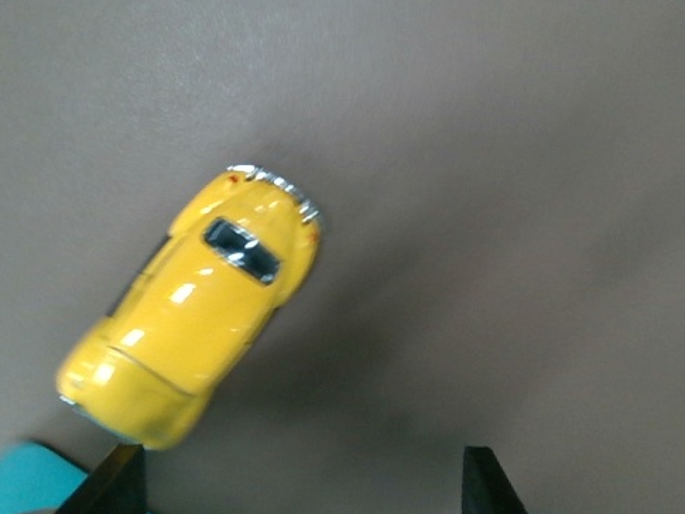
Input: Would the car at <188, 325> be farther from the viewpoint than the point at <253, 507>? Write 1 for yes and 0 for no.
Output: 0
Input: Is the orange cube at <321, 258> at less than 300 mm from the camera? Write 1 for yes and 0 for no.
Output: I don't see any orange cube in this image.
